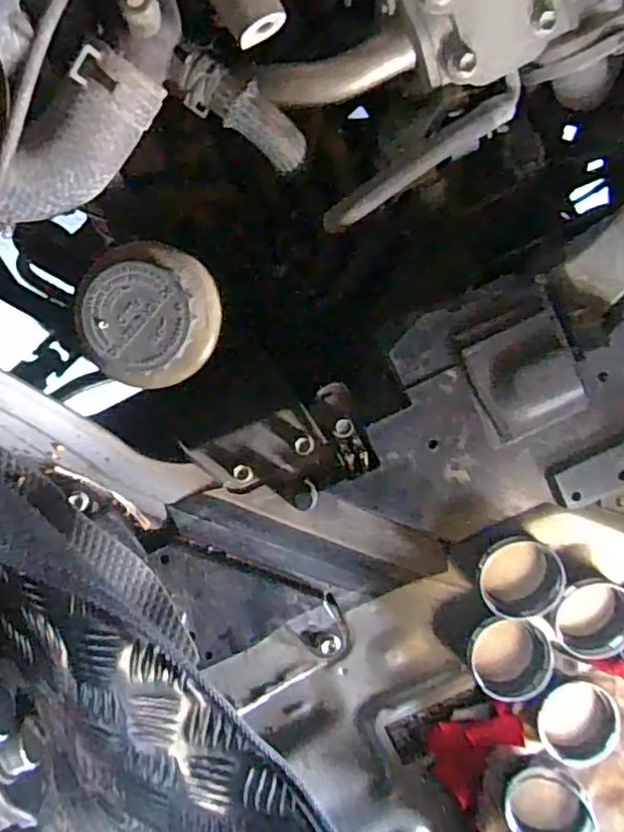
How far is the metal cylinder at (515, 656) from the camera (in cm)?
40.4
